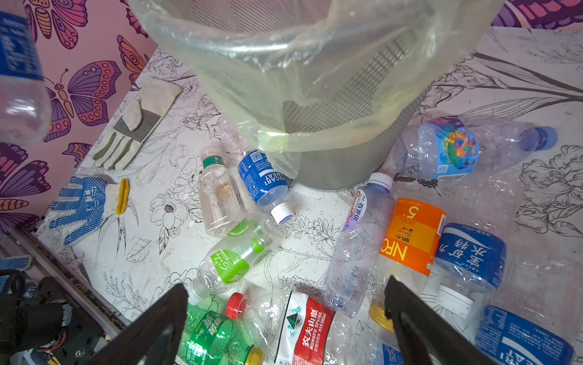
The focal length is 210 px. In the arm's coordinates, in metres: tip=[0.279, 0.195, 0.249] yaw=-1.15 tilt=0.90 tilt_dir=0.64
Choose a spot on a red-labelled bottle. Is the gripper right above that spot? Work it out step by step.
Red-labelled bottle: pixel (302, 329)
Spot straight below the gripper: (325, 282)
Offset right in the picture ≈ -0.033 m
Offset up in the picture ≈ -0.052 m
Picture right, in the arm's axes = (cos(yaw), sin(yaw)) = (cos(-1.15), sin(-1.15)) = (0.408, -0.913)
Picture up, in the arm's axes = (-sin(yaw), cos(yaw)) = (0.913, 0.408)
Move = offset right × picture right + offset up × picture up = -0.033 × (0.408, -0.913) + (-0.052) × (0.913, 0.408) = (-0.061, 0.009) m
Target = tip + move = (0.279, 0.195) + (-0.061, 0.009) = (0.218, 0.204) m
Length of the move = √((-0.061)² + 0.009²) = 0.062 m
Lined up (within 0.02 m)? 0.062 ≥ 0.02, so no
